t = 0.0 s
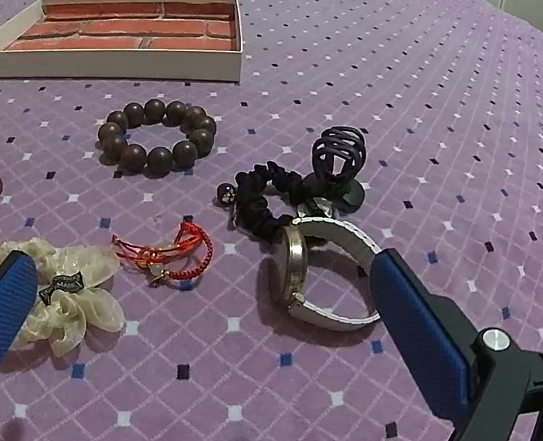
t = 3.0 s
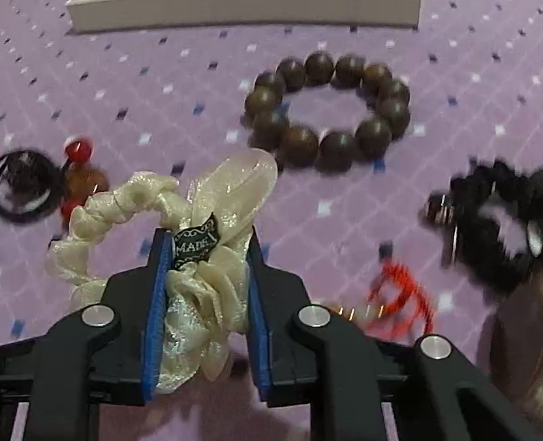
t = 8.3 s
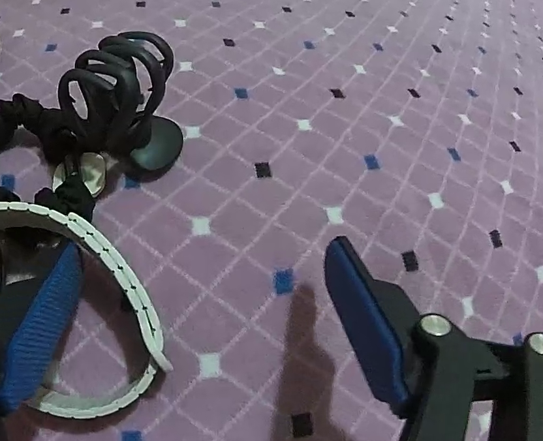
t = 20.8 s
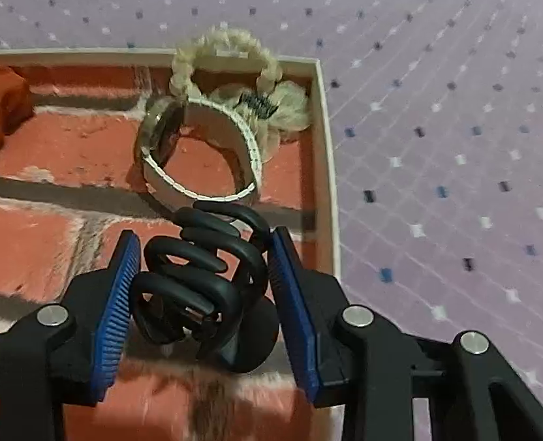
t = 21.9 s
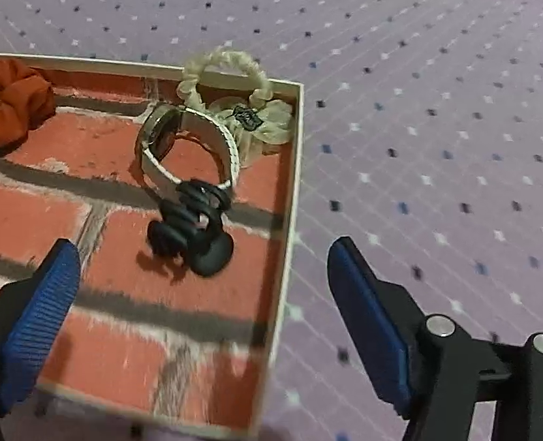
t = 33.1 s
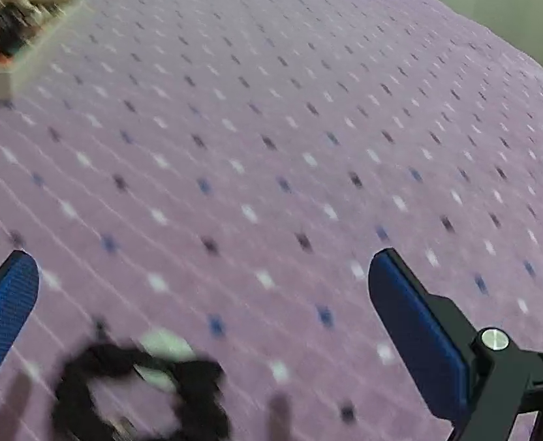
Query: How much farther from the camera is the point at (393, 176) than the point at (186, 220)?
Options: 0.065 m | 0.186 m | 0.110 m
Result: 0.065 m
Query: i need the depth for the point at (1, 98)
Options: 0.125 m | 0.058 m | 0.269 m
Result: 0.269 m
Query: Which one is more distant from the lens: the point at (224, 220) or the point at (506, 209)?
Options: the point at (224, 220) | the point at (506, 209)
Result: the point at (506, 209)
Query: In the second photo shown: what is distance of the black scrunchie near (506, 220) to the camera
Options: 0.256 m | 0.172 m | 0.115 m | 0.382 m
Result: 0.172 m
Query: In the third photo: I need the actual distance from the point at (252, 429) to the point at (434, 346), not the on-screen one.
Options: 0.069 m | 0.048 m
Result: 0.069 m
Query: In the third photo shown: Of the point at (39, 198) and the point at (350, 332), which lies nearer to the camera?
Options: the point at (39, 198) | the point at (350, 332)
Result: the point at (350, 332)
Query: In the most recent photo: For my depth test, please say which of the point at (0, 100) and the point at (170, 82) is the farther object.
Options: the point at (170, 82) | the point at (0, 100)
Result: the point at (170, 82)
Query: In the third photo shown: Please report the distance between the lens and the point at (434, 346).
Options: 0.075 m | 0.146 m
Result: 0.075 m
